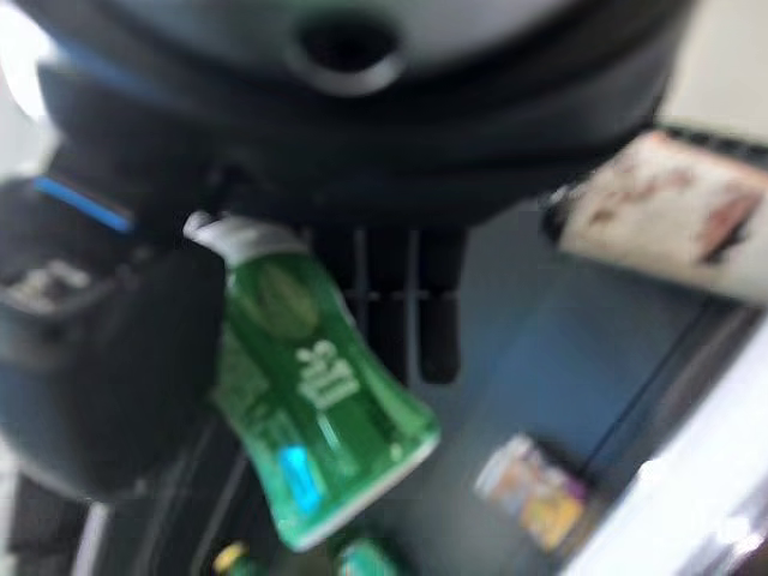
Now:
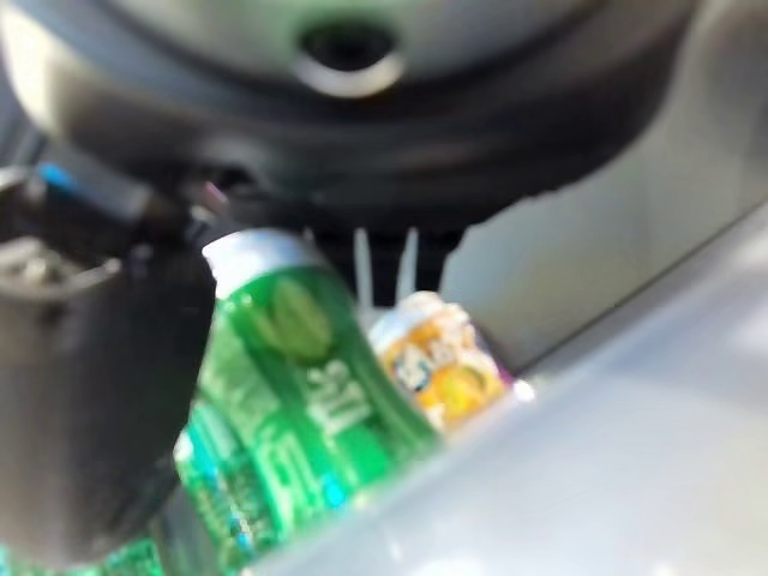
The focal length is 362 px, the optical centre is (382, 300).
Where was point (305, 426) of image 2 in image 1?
moved
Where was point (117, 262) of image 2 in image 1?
on the gripper
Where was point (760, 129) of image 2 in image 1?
[673, 283]
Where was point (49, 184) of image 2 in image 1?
on the gripper
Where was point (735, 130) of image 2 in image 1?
[656, 287]
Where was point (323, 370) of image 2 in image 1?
moved
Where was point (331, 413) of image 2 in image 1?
moved
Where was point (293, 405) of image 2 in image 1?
moved
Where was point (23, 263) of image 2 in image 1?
on the gripper
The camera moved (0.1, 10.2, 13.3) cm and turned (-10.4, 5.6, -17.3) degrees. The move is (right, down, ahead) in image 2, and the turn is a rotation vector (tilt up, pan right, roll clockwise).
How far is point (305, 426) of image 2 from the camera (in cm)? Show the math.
In image 1: it moved, so can't triangulate
Depth by eye ≈ 7.6 cm
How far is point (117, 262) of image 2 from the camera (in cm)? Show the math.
In image 1: it moves with the camera, so can't triangulate
Depth by eye ≈ 4.4 cm
